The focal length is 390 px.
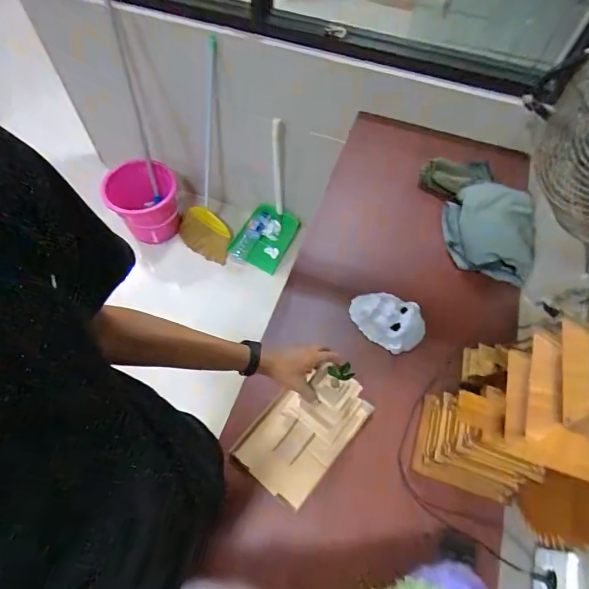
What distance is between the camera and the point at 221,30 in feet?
4.06

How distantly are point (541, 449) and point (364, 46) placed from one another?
1202 millimetres

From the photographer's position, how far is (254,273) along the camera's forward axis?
190.8 cm

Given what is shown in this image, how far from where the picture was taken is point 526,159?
1137 millimetres

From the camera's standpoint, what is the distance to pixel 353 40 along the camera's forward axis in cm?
119.5

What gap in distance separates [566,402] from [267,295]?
1530 mm

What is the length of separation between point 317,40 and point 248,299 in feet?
3.67

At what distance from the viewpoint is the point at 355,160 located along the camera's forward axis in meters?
1.42

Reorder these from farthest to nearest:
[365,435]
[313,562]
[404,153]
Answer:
[404,153]
[365,435]
[313,562]

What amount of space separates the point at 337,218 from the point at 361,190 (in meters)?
0.20

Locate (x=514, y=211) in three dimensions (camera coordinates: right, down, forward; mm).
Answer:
(607, -229, 1074)

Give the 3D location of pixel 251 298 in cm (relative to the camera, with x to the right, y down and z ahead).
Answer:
(-21.2, 2.1, 191.7)

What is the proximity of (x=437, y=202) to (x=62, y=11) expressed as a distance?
151.4 centimetres

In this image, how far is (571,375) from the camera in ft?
1.44

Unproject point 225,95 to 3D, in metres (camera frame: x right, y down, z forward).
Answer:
(-0.258, -0.743, 1.455)

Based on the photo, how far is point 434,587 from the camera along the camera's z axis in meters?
0.57

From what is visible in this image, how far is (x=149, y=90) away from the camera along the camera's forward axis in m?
1.63

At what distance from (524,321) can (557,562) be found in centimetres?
39.1

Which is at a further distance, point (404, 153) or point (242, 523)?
point (404, 153)

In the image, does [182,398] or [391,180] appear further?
[391,180]

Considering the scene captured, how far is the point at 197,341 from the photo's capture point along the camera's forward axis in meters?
0.58

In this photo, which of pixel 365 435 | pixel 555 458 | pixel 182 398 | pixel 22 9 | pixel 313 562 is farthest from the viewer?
pixel 22 9

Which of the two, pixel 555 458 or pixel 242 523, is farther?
pixel 242 523
